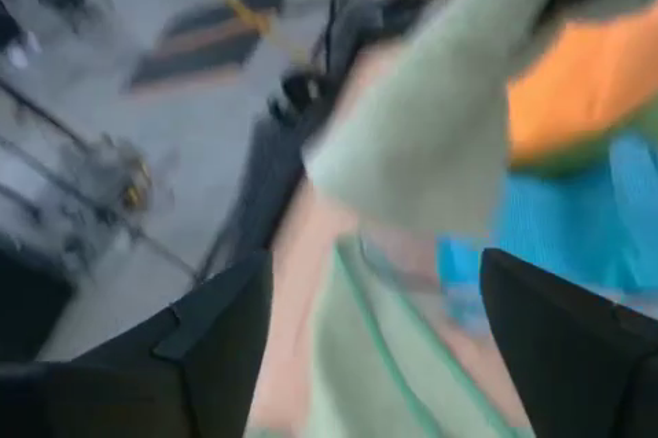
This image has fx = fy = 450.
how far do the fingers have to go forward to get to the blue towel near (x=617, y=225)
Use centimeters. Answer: 12.1 cm.
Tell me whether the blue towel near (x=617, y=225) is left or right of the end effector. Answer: Right.
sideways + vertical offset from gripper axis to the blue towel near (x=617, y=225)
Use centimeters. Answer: Right by 13.9 cm, down by 4.1 cm.
